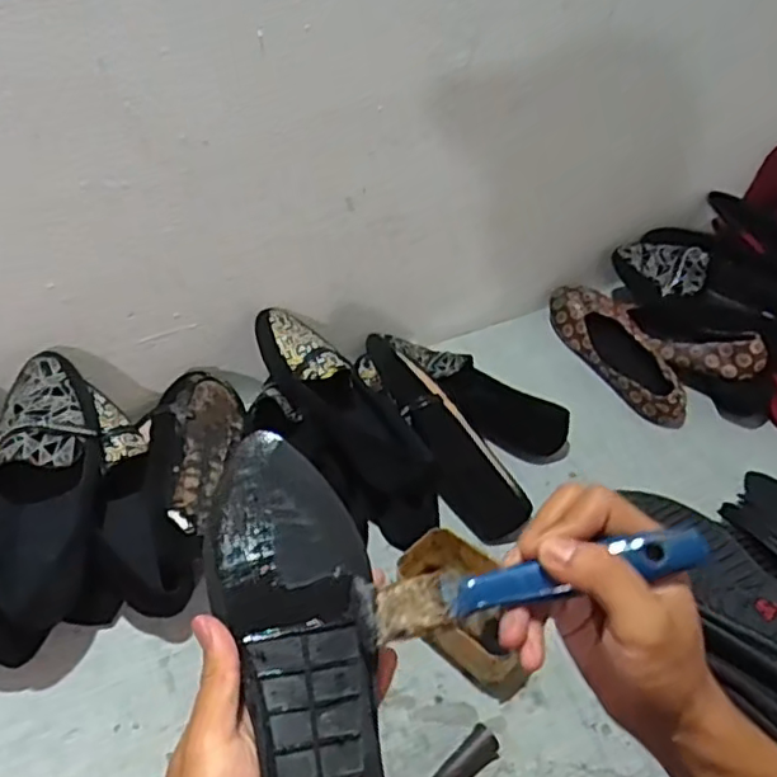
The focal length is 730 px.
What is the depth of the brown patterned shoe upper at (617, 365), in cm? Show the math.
Edges: (553, 291), (685, 418)
Physical span across the view ≈ 22.8 cm
Apparent span = √((685 − 553)² + (418 − 291)²) = 183 px
Depth = focal length × physical span ÷ apparent span = 730 × 22.8 ÷ 183 = 91.0 cm
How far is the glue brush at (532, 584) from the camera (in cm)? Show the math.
Edges: (373, 616), (702, 537)
Physical span across the view ≈ 15.6 cm
Apparent span = √((702 − 373)² + (616 − 537)²) = 338 px
Depth = focal length × physical span ÷ apparent span = 730 × 15.6 ÷ 338 = 33.7 cm
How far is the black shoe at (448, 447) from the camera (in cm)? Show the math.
Edges: (365, 343), (516, 535)
Physical span across the view ≈ 24.9 cm
Apparent span = √((516 − 365)² + (535 − 343)²) = 244 px
Depth = focal length × physical span ÷ apparent span = 730 × 24.9 ÷ 244 = 74.5 cm
